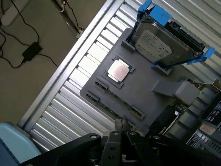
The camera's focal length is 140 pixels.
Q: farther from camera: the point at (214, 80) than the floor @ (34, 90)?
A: No
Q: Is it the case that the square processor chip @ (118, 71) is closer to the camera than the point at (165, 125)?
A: No
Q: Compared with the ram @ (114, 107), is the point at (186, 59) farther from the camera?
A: No
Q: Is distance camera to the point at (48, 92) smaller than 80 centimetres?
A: Yes
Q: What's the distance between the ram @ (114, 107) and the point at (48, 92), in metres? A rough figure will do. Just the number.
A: 0.18
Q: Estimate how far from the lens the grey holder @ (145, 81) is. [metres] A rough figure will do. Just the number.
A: 0.34
